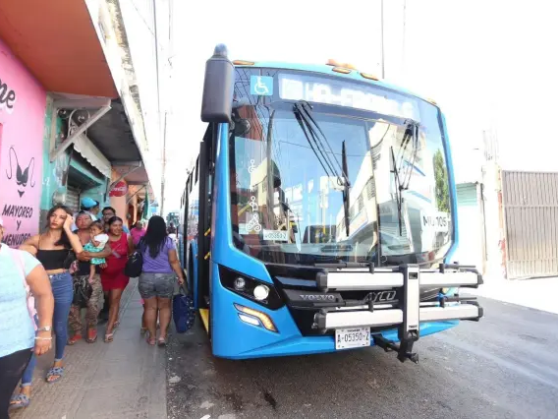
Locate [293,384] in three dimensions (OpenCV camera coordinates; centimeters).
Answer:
(14, 175, 341)

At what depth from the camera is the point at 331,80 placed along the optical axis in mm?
3330

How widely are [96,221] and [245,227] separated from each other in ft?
8.68

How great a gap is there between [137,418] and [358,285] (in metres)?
2.10

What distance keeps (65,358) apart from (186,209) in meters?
4.26

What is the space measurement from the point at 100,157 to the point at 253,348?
883 cm

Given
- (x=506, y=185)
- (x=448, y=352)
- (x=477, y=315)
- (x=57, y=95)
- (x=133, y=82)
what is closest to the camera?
(x=477, y=315)

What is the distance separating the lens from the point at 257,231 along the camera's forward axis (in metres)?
2.90

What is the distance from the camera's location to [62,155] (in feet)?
21.3

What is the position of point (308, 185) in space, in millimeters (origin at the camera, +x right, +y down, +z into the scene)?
(272, -220, 3092)

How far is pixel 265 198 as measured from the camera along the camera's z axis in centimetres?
297

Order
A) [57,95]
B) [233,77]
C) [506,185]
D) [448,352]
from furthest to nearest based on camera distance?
[506,185]
[57,95]
[448,352]
[233,77]

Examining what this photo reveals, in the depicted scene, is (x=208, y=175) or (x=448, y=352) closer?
(x=208, y=175)

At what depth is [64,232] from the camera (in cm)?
337

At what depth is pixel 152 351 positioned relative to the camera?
4.27 meters

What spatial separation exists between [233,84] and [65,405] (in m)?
3.10

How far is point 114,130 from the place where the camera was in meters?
7.72

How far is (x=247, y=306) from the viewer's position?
2777 millimetres

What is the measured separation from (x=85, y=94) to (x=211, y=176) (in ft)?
11.4

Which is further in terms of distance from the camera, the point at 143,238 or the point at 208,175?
the point at 143,238

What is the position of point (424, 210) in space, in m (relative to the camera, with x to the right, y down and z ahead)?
(1.52, 0.01, 3.55)

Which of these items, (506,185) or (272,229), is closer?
(272,229)

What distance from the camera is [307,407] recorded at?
2978mm
